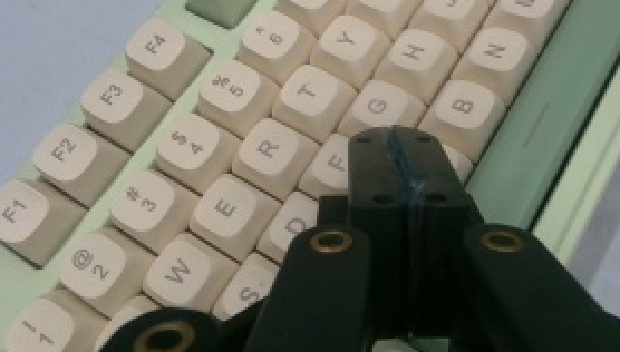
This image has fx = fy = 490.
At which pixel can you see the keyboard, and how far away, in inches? (259, 110), 5.3 in
